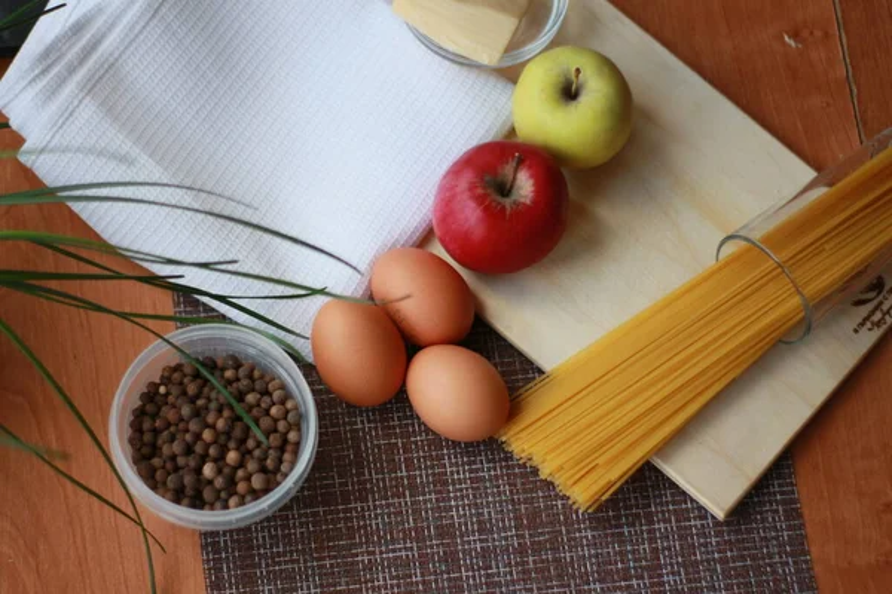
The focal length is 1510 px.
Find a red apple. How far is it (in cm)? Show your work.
Position in the image: (501, 207)
Endpoints: (446, 251), (555, 164)
Size in the image = sqrt((555 - 446)^2 + (251 - 164)^2) = 139 px
Physical size ≈ 7.2 cm
Depth = focal length * physical size / size in the image = 1510 * 7.2 / 139 = 78.2 cm
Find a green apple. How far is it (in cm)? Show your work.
Position in the image: (573, 106)
Endpoints: (528, 64), (619, 149)
Size in the image = sqrt((619 - 528)^2 + (149 - 64)^2) = 125 px
Physical size ≈ 6.5 cm
Depth = focal length * physical size / size in the image = 1510 * 6.5 / 125 = 78.5 cm
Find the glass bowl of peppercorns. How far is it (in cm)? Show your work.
Position in the image: (210, 431)
Endpoints: (110, 444), (315, 410)
Size in the image = sqrt((315 - 110)^2 + (444 - 410)^2) = 208 px
Physical size ≈ 10.6 cm
Depth = focal length * physical size / size in the image = 1510 * 10.6 / 208 = 77.0 cm
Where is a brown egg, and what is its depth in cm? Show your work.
Position in the image: (424, 296)
Endpoints: (381, 257), (466, 334)
Size in the image = sqrt((466 - 381)^2 + (334 - 257)^2) = 115 px
Physical size ≈ 5.9 cm
Depth = focal length * physical size / size in the image = 1510 * 5.9 / 115 = 77.5 cm
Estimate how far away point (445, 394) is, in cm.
76.2
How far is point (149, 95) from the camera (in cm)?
80.6
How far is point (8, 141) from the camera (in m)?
0.813
